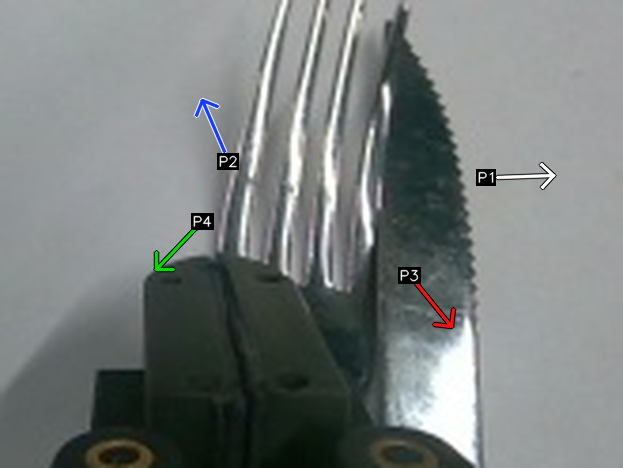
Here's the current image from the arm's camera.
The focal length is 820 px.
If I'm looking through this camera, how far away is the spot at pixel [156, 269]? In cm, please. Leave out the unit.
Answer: 11.5
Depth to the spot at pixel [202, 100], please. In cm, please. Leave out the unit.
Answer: 13.3
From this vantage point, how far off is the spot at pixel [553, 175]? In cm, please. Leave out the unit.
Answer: 15.0
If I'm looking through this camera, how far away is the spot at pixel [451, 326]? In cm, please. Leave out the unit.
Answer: 12.6
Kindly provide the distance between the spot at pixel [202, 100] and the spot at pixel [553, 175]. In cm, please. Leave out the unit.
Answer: 6.1
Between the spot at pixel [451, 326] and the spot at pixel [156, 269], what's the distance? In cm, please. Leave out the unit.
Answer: 4.4
